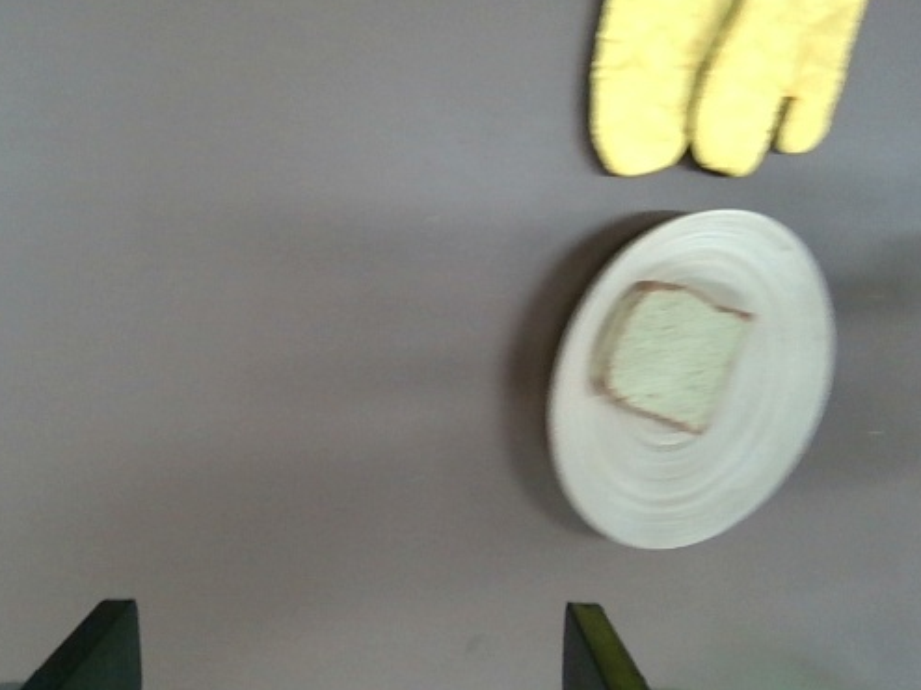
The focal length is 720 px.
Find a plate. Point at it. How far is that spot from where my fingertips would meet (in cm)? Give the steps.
Where the fingertips would meet: at (351, 645), depth ~ 16.4 cm
Plate: at (654, 484), depth ~ 64.5 cm
Ahead = object depth - fingertip depth = 64.5 - 16.4 = 48.1 cm
Right of the fingertips ~ 24.1 cm
Down from the fingertips ~ 3.8 cm
Total distance = sqrt(ahead**2 + right**2 + down**2) = sqrt(48.1**2 + 24.1**2 + 3.8**2) = 53.9 cm
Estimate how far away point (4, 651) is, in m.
0.494
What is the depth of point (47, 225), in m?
0.440
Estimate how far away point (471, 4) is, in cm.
50.6
